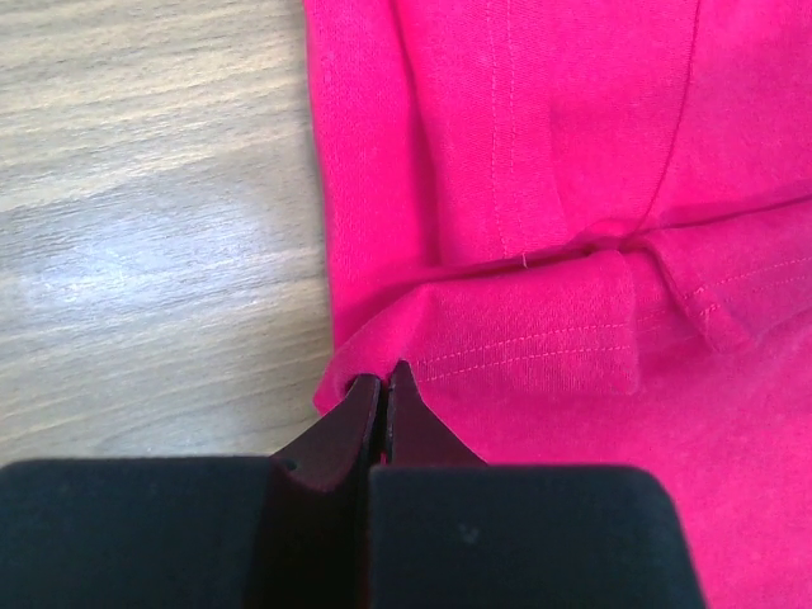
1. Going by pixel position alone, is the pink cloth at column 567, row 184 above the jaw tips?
Yes.
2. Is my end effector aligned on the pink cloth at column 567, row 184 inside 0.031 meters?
no
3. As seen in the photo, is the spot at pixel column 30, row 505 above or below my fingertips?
In the photo, the spot at pixel column 30, row 505 is below the fingertips.
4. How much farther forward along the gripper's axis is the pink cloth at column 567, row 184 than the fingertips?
Still 0.056 meters.
